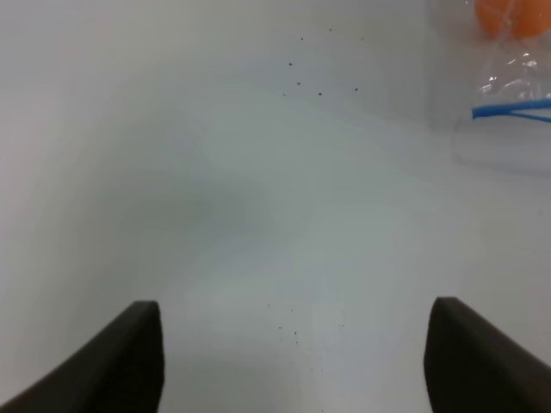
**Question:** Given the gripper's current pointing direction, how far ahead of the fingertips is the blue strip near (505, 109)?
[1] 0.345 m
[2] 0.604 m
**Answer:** [1]

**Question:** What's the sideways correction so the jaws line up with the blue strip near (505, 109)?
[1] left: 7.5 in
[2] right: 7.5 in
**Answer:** [2]

